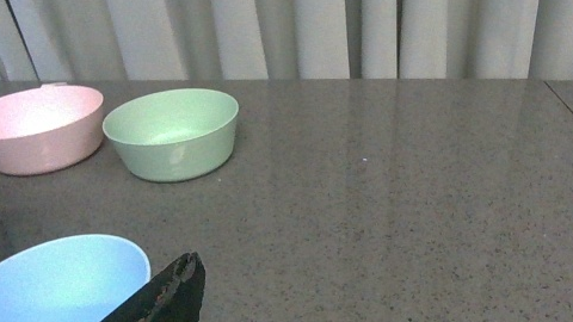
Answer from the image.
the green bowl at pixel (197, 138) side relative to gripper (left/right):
left
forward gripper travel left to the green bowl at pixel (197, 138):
27.1 cm
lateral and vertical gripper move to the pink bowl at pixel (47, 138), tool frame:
26.6 cm left / 12.3 cm down
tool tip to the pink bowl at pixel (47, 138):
40.9 cm
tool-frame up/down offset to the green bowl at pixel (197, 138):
11.5 cm down
